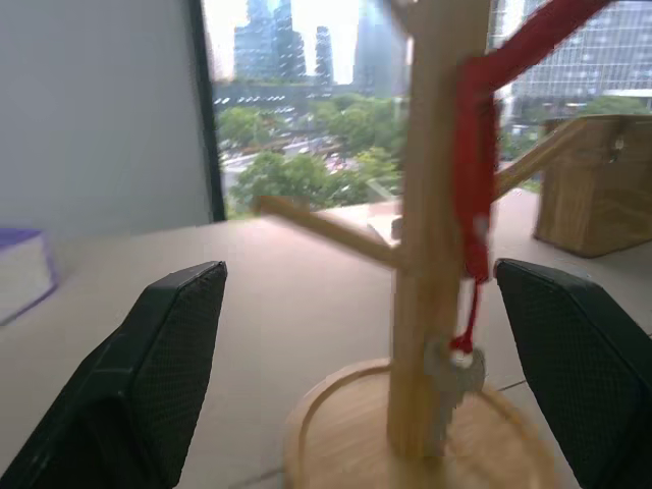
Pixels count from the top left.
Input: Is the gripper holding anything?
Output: No, nothing is gripped between its two black fingers.
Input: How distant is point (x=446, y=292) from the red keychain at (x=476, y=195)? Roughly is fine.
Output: 4 centimeters
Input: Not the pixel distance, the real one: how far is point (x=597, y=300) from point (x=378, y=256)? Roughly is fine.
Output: Roughly 10 centimeters in a straight line.
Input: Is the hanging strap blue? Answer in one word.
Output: Red.
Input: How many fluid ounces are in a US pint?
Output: There are 16 US fluid ounces in a US pint.
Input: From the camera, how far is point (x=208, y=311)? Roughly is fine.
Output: I'd say 9 centimeters.
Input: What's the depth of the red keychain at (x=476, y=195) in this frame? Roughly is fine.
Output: 14 centimeters, roughly.
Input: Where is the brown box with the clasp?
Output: It is on the pale surface near the window, to the right of the wooden stand.
